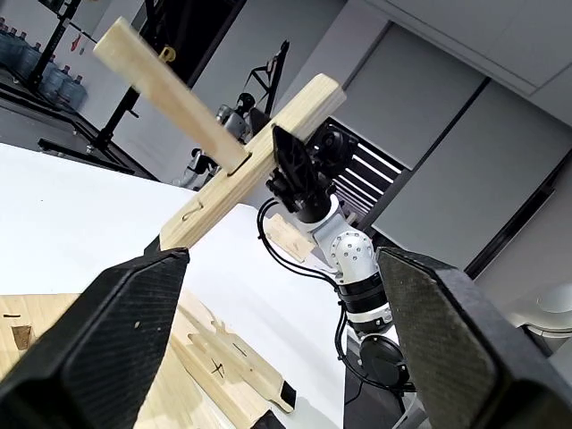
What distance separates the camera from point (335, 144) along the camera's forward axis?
0.928 feet

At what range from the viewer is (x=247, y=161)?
24.2 centimetres

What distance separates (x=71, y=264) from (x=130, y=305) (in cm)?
34.2

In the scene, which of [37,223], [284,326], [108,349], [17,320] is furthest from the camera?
[284,326]

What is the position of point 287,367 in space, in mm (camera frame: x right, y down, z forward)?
(2, 212, 429)

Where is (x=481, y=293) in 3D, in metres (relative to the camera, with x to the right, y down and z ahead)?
(0.045, 0.014, 0.062)

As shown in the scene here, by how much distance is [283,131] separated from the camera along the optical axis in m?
0.221

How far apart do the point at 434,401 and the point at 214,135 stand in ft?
0.725

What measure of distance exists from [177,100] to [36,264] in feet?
0.811

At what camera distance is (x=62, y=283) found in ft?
0.959

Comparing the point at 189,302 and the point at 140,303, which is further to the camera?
the point at 189,302

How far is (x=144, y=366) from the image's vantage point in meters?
0.071

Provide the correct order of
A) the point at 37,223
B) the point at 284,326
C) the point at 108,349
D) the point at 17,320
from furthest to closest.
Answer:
1. the point at 284,326
2. the point at 37,223
3. the point at 17,320
4. the point at 108,349

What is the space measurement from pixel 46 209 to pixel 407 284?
1.569 feet

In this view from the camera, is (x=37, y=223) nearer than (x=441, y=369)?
No

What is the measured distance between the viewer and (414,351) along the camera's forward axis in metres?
0.075

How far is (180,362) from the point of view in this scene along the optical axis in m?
0.280

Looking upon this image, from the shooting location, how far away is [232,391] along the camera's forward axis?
0.918 feet

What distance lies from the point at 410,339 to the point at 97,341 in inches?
3.00

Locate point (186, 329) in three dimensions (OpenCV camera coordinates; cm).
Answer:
(-11.7, 11.3, 32.0)

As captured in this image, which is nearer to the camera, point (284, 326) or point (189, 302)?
point (189, 302)

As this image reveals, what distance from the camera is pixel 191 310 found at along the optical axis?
1.182ft

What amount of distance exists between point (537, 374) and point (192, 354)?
304 mm
